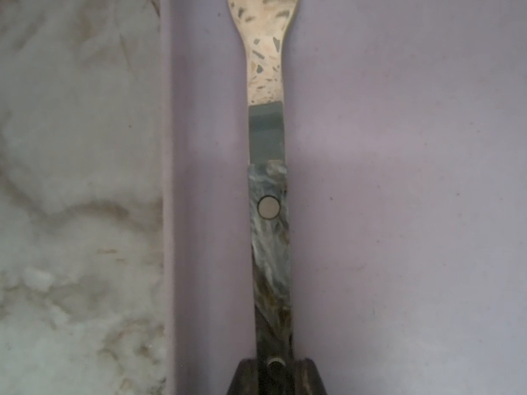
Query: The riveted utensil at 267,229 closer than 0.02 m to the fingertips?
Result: no
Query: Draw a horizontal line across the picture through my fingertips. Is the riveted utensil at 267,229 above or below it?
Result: above
